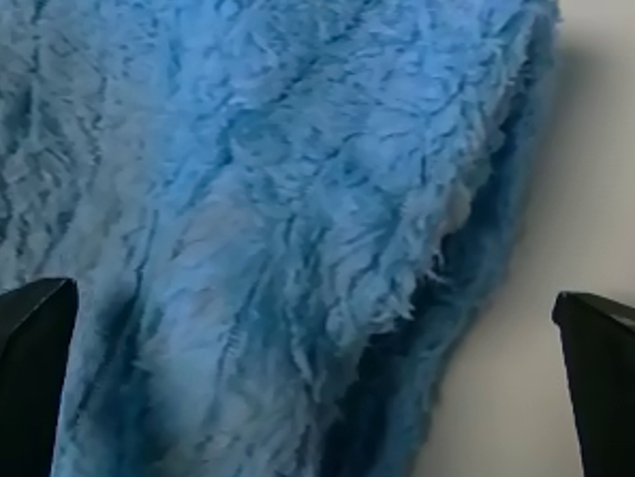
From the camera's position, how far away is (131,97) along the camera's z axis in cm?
13.9

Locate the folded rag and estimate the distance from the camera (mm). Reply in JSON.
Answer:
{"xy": [221, 148], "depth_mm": 130}

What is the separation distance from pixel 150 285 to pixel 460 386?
55mm

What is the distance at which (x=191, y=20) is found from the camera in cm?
13.8

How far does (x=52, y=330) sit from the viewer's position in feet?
0.348

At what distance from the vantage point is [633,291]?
14.0 cm

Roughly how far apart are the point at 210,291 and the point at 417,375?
4.1 cm

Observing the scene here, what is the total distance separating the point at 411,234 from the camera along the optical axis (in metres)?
0.123

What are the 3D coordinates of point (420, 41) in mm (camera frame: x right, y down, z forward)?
(16, -30, 133)

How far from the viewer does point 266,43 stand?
133 mm

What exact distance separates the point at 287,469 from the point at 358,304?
0.026 meters

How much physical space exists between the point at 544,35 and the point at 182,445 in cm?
8.4

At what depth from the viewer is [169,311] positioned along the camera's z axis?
12.3 centimetres

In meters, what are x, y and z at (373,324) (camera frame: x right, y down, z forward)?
(0.008, 0.012, 0.124)

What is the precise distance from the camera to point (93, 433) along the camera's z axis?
0.407 feet
